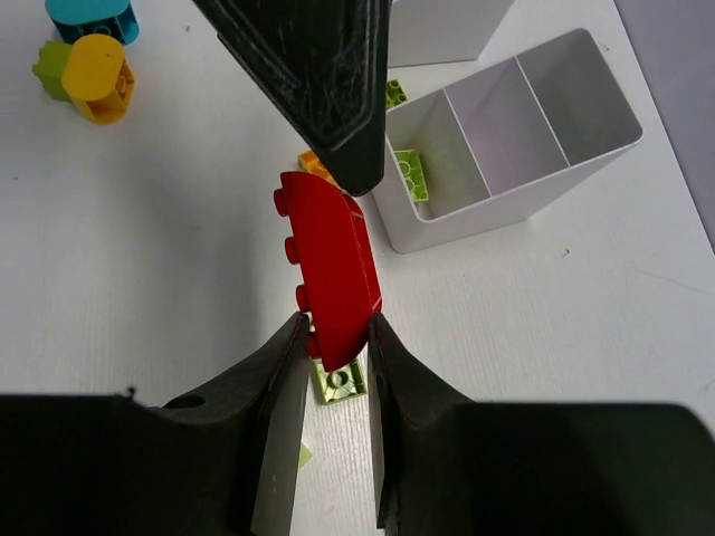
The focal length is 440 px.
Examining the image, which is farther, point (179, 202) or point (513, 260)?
point (513, 260)

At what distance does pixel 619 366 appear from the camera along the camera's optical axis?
0.38 m

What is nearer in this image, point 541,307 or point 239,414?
point 239,414

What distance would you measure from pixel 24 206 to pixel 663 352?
55.3 cm

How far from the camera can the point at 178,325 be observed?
0.33 metres

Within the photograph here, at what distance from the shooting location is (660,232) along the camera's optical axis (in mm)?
435

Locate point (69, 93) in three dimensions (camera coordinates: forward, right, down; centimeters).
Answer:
(33.1, -22.1, -13.9)

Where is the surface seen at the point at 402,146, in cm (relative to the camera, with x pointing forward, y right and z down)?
(38.4, 3.9, -11.2)

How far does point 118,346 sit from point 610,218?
45.1 cm

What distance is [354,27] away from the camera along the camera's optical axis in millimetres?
78

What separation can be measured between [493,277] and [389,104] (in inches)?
7.10

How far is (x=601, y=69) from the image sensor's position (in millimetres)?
301

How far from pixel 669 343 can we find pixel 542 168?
0.23m

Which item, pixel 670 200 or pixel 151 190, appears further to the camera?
pixel 670 200

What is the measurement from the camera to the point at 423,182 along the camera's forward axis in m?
0.37

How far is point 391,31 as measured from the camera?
15.01 inches

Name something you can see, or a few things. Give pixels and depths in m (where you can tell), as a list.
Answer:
- white container [518, 202]: 0.336 m
- lime lego [410, 172]
- red lego [329, 258]: 0.134 m

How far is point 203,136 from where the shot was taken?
0.38 m
